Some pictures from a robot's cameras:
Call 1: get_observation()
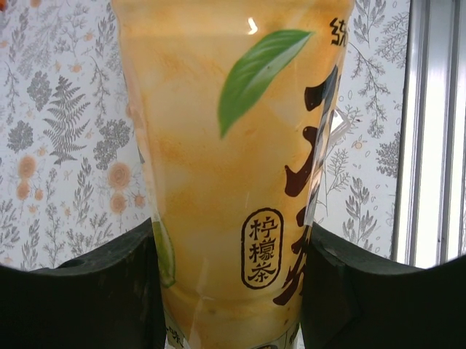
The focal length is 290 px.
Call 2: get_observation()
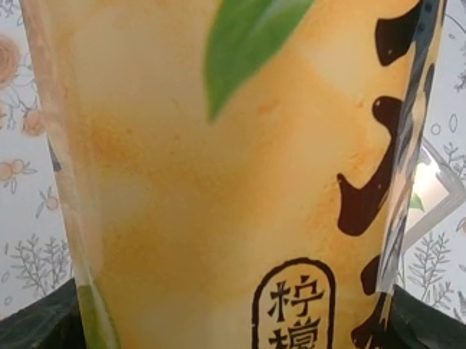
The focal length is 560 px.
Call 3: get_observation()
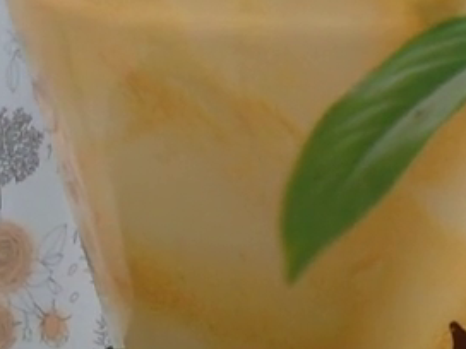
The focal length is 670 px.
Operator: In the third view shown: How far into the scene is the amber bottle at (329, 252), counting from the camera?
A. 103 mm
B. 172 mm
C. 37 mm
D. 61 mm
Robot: D
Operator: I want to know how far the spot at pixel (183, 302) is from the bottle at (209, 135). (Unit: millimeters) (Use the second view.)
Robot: 24 mm
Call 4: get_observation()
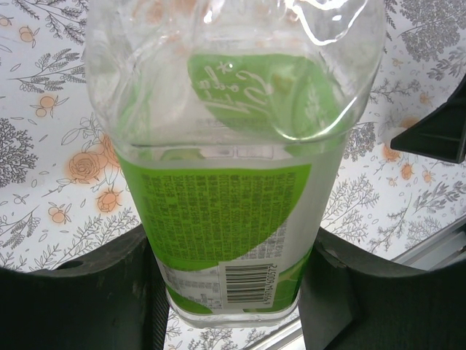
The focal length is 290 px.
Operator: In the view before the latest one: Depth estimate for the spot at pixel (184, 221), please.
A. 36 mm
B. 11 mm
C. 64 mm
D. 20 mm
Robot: C
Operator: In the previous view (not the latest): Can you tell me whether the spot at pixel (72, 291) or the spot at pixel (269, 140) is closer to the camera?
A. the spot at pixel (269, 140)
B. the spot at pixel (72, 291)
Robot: A
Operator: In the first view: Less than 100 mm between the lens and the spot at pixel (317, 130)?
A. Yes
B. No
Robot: A
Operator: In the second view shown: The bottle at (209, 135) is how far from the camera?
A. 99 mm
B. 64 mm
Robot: B
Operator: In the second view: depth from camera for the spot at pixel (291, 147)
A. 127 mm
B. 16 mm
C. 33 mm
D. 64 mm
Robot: D
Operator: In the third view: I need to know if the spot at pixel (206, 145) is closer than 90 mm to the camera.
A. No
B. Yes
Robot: B
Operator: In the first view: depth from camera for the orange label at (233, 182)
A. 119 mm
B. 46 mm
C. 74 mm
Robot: C
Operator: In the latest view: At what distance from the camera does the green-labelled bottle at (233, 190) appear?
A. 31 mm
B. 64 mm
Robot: B
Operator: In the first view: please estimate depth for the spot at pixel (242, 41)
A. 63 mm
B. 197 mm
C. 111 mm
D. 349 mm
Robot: A
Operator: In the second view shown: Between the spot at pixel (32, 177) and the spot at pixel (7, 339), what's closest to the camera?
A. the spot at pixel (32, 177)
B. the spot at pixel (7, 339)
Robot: B
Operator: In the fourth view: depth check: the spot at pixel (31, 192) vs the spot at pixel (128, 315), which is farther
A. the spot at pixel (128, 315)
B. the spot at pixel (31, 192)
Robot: B
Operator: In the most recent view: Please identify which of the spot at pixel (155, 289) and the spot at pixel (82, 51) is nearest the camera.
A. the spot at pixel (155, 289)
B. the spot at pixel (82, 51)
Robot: A
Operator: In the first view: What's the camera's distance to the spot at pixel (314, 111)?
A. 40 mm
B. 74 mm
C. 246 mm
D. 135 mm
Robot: B
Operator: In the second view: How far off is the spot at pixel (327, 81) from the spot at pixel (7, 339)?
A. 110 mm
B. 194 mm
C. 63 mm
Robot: C
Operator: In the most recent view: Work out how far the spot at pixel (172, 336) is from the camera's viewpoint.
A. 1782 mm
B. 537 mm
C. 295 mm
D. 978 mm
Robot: C
